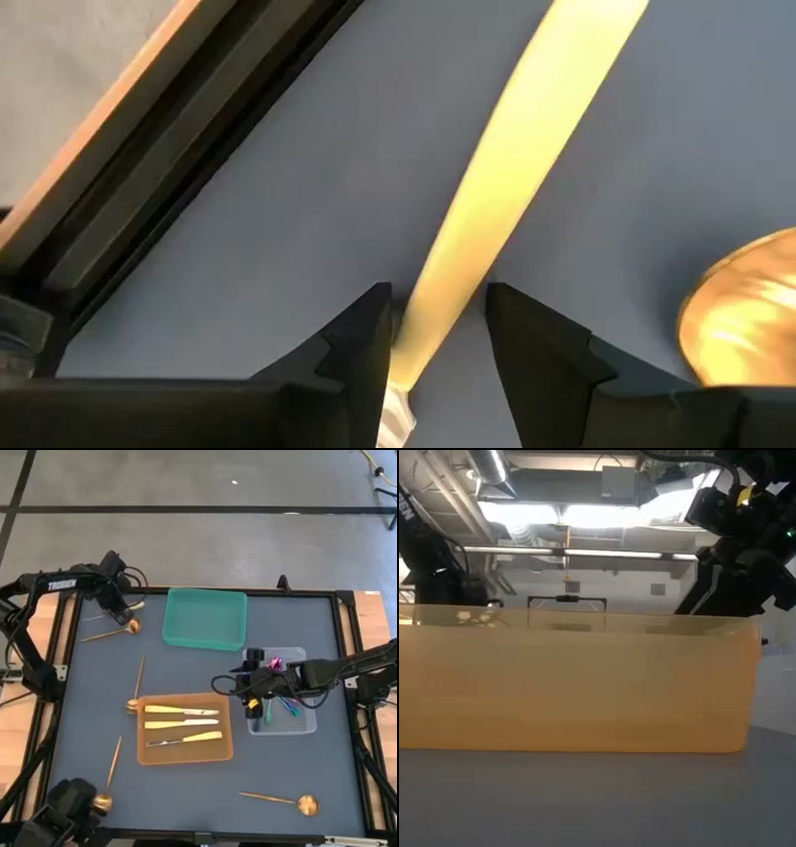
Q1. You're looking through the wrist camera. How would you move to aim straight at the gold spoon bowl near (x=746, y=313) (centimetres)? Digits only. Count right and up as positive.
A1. 8.1, -0.2

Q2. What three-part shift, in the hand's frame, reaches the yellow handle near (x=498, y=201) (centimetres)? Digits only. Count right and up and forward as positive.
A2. 1.5, 2.6, 0.6

